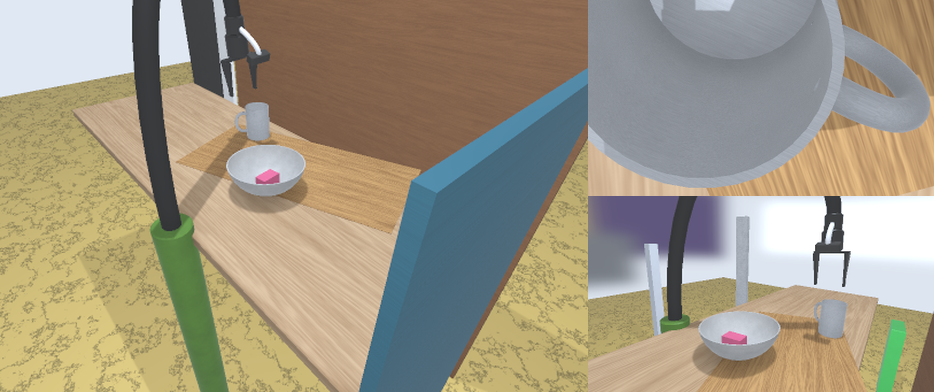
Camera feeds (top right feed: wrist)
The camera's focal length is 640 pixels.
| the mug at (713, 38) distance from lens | 10 in. |
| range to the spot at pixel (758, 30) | 10 in. |
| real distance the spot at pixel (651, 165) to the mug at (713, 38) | 4 in. |
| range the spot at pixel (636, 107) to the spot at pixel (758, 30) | 3 in. |
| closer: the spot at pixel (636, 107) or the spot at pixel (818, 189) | The spot at pixel (636, 107). |
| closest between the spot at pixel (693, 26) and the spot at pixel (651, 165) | The spot at pixel (651, 165). |
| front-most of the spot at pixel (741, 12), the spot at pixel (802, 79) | The spot at pixel (802, 79). |
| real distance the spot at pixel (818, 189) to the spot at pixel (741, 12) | 3 in. |
